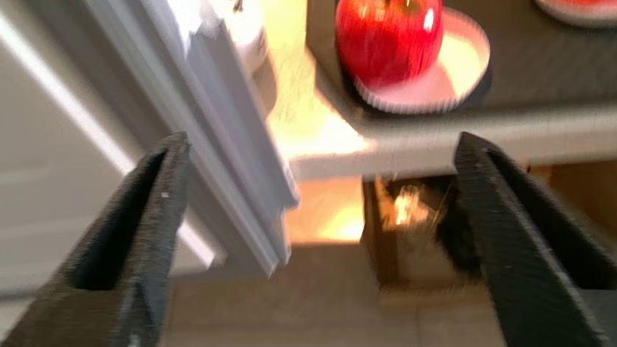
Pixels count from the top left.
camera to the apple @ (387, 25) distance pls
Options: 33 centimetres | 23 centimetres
33 centimetres
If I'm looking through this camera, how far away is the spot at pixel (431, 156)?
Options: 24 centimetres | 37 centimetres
37 centimetres
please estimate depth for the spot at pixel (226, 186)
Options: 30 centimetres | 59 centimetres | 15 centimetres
30 centimetres
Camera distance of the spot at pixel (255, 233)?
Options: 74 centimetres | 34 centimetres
34 centimetres
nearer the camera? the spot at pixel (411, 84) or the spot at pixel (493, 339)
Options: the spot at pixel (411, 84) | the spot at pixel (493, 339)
the spot at pixel (411, 84)
